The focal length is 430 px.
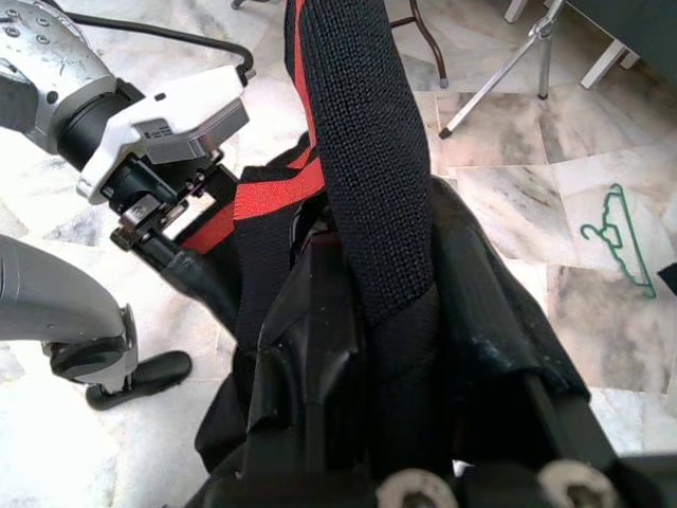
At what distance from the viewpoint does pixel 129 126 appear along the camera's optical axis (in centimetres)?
19.2

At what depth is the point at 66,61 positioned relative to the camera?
0.222 meters

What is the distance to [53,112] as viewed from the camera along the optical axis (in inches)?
8.61

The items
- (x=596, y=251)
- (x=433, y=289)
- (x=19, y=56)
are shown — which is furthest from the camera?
(x=596, y=251)

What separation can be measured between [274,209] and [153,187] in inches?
4.91

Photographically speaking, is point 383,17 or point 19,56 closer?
point 383,17

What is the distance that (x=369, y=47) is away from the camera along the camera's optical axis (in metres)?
0.070

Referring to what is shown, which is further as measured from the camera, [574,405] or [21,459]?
[21,459]

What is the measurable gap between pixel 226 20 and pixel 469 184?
0.952 m

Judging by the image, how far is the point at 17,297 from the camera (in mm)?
354

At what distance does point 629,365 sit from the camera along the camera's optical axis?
3.193 feet

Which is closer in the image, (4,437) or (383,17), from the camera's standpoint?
(383,17)

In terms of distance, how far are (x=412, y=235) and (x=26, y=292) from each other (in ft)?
1.357

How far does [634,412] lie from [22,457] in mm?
1234

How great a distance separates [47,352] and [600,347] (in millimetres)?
1070

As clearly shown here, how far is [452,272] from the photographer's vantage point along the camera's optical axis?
6.2cm

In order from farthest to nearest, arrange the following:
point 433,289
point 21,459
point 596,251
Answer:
1. point 596,251
2. point 21,459
3. point 433,289

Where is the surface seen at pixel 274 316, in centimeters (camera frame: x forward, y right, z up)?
(6.4, -1.0, -1.0)

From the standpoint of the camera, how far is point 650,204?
1.207 meters

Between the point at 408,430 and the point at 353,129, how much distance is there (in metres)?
0.045

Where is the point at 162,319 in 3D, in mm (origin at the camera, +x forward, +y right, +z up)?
(918, -380, -154)

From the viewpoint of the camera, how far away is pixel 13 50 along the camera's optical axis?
8.33 inches

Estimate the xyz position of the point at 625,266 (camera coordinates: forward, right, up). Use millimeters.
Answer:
(1095, 741, -47)
